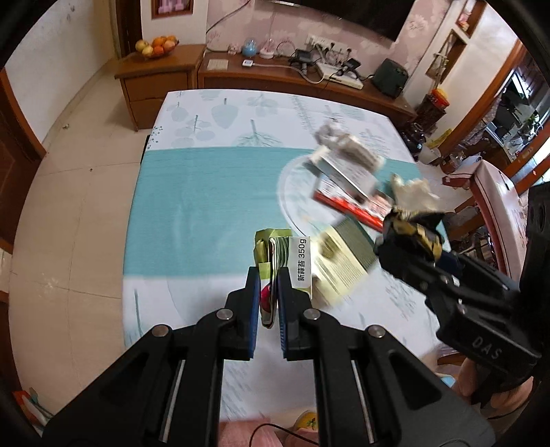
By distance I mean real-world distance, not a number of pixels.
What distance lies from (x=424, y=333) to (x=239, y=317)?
15.97 inches

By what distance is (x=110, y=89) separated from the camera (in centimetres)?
142.0

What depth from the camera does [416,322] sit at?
28.4 centimetres

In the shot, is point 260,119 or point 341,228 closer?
point 341,228

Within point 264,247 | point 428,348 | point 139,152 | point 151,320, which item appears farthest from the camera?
point 139,152

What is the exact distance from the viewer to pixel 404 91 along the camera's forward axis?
1.51 meters

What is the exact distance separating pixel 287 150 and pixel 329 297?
277 millimetres

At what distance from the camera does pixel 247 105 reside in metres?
0.44

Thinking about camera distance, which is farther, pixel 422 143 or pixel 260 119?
pixel 422 143

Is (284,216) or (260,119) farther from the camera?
(260,119)

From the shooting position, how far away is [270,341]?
0.24 meters

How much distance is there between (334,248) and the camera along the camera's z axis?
28.5cm

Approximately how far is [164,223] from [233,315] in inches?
9.92

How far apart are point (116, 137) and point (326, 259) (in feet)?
5.28

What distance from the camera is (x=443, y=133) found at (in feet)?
5.00

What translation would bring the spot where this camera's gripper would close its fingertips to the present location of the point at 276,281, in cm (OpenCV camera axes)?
(0.4, 0.4, -0.9)

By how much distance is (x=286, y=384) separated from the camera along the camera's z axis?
217 millimetres

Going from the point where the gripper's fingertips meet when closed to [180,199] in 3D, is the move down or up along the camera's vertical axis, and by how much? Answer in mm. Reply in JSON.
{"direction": "up", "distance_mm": 61}

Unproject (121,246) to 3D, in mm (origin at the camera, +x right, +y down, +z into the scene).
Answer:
(-749, 149, 865)

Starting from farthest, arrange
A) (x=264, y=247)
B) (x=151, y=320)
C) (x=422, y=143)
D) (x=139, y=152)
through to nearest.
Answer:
(x=422, y=143) > (x=139, y=152) > (x=151, y=320) > (x=264, y=247)

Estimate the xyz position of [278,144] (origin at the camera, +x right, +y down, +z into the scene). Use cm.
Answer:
(1.5, -14.1, 39.9)

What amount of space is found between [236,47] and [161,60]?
61.9 centimetres

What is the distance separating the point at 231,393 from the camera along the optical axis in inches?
7.81

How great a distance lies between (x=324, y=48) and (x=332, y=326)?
1.85 meters

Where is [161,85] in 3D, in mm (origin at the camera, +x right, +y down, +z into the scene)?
(-649, -780, 962)

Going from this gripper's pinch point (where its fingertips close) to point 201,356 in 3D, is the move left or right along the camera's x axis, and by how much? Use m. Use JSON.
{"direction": "left", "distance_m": 0.022}

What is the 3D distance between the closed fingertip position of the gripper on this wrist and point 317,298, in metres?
0.15
